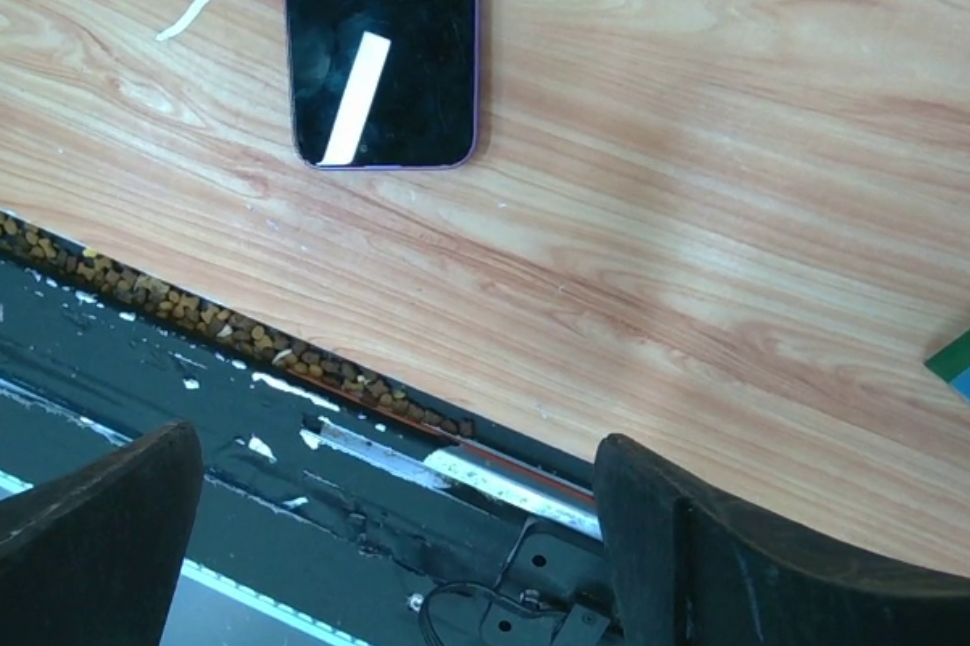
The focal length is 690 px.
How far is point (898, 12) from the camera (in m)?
0.215
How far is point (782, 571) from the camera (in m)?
0.071
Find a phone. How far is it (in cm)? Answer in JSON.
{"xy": [384, 28], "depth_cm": 24.4}
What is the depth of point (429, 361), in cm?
29.1
